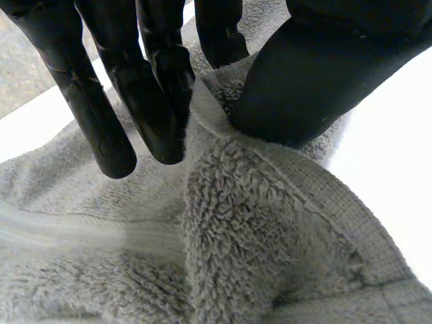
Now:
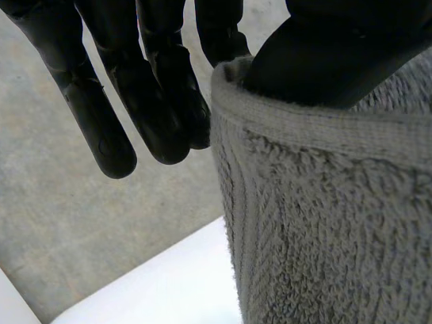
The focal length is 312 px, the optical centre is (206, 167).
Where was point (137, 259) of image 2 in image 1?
[44, 83]
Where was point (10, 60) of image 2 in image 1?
out of view
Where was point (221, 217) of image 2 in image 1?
hidden
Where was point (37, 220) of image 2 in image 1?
out of view
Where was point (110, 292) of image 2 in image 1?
[15, 115]
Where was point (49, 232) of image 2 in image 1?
out of view
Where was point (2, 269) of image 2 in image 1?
out of view
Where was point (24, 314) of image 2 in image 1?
out of view
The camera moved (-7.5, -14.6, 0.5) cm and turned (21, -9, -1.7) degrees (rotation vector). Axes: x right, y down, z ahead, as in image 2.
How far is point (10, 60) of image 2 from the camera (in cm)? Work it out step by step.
Same point in image 1: out of view, so can't triangulate
Depth ~ 62.3 cm
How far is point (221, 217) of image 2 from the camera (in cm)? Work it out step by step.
Same point in image 1: hidden, so can't triangulate
Depth ~ 76.3 cm
